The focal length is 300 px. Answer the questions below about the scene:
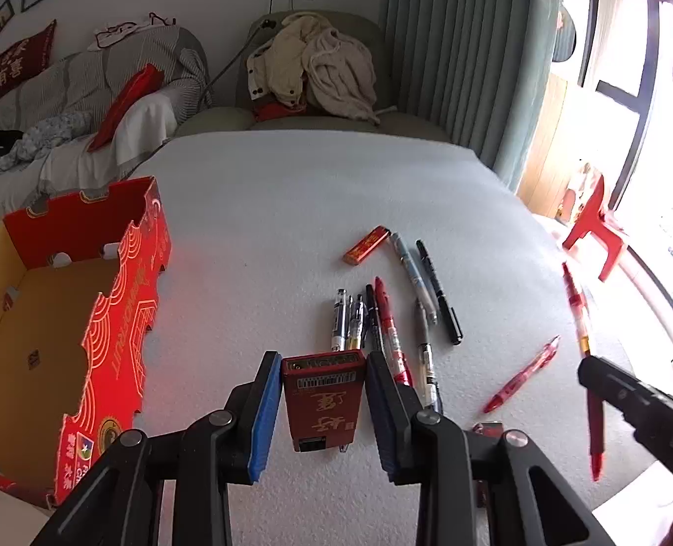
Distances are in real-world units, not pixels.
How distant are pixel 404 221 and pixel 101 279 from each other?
0.376 m

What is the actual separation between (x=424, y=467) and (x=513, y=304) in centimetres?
29.2

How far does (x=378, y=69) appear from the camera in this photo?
1.198 m

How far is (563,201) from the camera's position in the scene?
5.661ft

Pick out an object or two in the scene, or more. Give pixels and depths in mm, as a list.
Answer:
- small red box [322, 402]: 120 mm
- red lighter [366, 251]: 321 mm

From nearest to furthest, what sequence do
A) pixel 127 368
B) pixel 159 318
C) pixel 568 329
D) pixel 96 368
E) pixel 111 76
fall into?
pixel 96 368
pixel 127 368
pixel 159 318
pixel 568 329
pixel 111 76

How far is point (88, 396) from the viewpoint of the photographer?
107 mm

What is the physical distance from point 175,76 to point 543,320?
1730 millimetres

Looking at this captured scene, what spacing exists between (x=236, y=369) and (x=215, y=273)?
0.114 meters

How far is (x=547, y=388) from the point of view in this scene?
21.8 cm

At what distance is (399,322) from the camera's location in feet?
0.871

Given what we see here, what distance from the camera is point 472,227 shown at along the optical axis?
403mm

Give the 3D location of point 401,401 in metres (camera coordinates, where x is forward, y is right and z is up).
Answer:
(0.085, 0.020, -0.039)

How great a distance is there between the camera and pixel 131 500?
4.0 cm

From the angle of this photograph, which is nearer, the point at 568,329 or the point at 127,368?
the point at 127,368

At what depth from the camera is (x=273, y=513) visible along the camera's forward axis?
13.9cm

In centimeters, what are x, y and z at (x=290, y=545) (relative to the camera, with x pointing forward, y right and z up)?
(12.4, -2.5, -16.1)

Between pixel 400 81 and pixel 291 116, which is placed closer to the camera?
pixel 291 116
